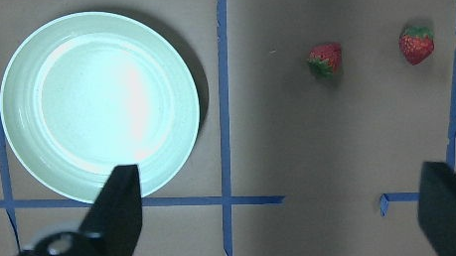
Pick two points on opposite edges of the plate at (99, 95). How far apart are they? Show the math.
Physical size ≈ 19.5 cm
Opposite edges: (1, 117), (196, 94)
Size in the image = √((196 - 1)² + (117 - 94)²) = 196 px
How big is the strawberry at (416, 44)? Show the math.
Physical size ≈ 3.6 cm
Opposite edges: (416, 27), (416, 64)
Size in the image = 64 - 27 = 37 px
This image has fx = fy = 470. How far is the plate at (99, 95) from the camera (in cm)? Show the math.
Distance = focal length × physical size / size in the image = 470 × 19.5 / 196 = 46.8 cm
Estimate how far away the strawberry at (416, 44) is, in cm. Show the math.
Distance = focal length × physical size / size in the image = 470 × 3.6 / 37 = 45.7 cm
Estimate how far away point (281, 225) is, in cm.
50.8
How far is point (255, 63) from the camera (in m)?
0.471
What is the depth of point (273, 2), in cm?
45.8
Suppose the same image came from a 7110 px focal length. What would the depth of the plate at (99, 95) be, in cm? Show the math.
Distance = focal length × physical size / size in the image = 7110 × 19.5 / 196 = 707.4 cm
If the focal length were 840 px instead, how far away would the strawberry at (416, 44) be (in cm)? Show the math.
Distance = focal length × physical size / size in the image = 840 × 3.6 / 37 = 81.7 cm
